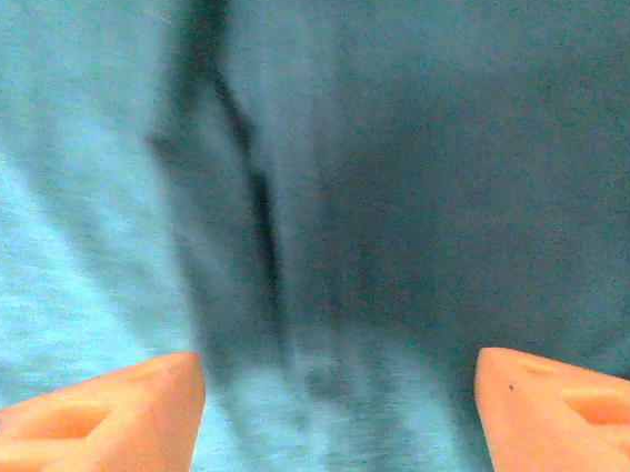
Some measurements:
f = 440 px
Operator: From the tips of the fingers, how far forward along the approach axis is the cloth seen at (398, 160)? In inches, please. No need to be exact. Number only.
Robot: 2
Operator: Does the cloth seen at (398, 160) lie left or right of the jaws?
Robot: right
